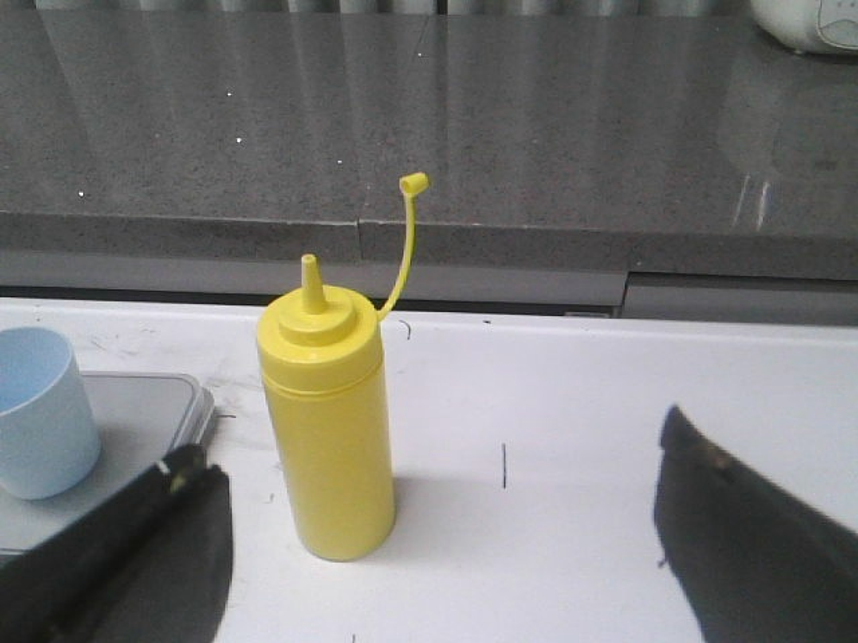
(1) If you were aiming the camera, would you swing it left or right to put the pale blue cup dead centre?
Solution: Left.
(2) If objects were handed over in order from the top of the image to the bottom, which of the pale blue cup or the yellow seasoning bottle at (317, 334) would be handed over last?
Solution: The pale blue cup.
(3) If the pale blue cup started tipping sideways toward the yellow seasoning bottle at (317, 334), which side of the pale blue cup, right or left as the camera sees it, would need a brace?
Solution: Right.
